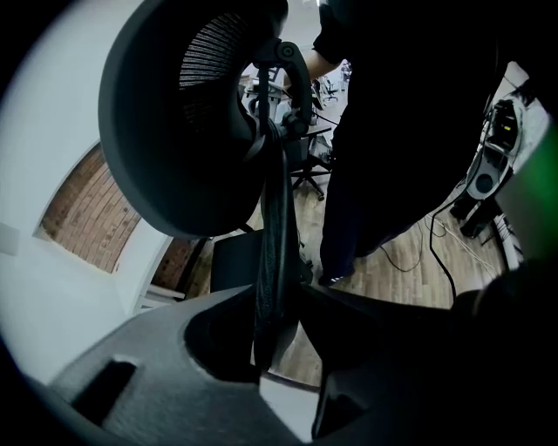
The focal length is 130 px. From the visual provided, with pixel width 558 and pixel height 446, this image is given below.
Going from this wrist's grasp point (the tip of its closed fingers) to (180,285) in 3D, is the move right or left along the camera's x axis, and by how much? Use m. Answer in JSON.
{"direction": "left", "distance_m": 1.114}

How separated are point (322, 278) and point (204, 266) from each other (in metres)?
1.233

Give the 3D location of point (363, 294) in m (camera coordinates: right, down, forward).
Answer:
(0.610, 0.546, 0.794)

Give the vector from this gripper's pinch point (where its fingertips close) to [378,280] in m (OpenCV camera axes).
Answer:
(0.742, 0.405, 0.697)

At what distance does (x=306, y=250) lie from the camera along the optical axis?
1.122m

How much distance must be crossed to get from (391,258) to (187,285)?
2.028 metres

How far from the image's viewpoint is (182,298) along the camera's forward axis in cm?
112.9

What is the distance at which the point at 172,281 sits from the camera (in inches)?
43.20

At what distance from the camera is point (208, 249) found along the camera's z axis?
56.44 inches

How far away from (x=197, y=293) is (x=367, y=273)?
1.603m

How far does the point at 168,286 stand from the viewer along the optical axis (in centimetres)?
105.7

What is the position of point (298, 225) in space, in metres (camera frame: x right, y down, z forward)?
(0.188, 0.047, 1.293)

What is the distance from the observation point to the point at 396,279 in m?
0.764

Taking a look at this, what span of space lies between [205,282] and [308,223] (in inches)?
48.59

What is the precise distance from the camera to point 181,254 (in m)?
1.222

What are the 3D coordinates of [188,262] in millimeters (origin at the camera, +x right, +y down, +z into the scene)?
(-1031, 481, 1287)

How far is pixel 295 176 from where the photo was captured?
1533mm

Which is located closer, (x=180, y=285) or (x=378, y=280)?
(x=378, y=280)

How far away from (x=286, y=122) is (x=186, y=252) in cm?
154.9

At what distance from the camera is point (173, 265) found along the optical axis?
112.5 cm

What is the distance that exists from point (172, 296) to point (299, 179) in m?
1.902
